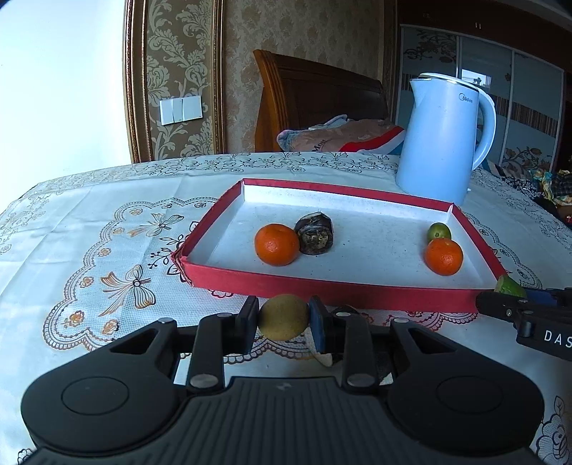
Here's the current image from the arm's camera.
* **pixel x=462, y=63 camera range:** 2.325 m
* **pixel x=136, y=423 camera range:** 0.040 m
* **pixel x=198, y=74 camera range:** 0.829 m
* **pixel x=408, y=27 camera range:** 2.480 m
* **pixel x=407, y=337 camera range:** 0.080 m
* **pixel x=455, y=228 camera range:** 0.324 m
